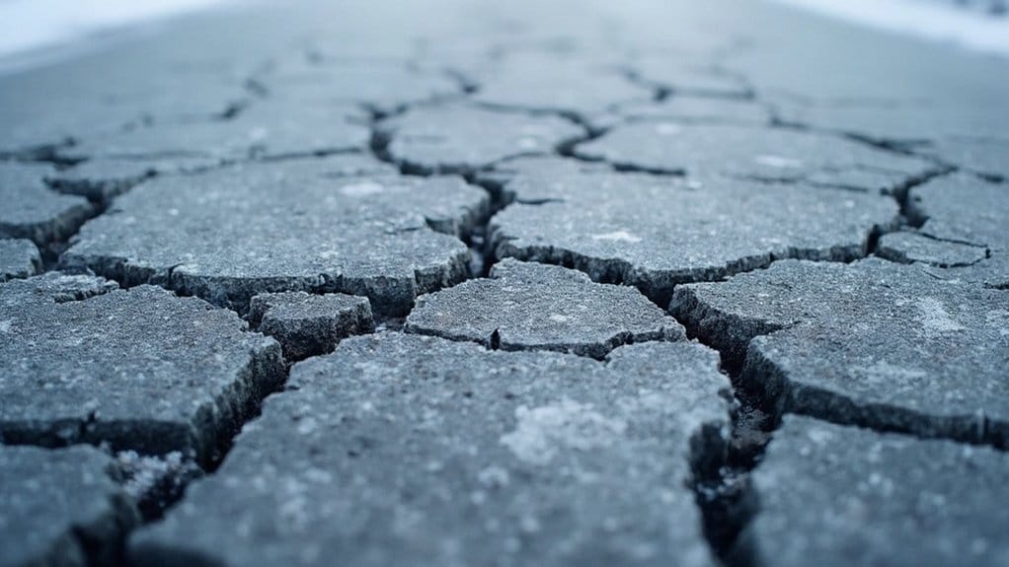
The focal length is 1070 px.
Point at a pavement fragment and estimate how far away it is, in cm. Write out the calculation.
Position in the image: (287, 233)
Edges: (66, 250), (485, 215)
Span in pixels = √((485 − 66)² + (250 − 215)²) = 420 px
Actual span ≈ 27.0 cm
Distance = focal length × actual span / span in pixels = 1070 × 27.0 / 420 = 68.8 cm
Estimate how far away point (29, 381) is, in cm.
51.6
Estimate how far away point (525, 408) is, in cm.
49.4
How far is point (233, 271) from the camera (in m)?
0.624
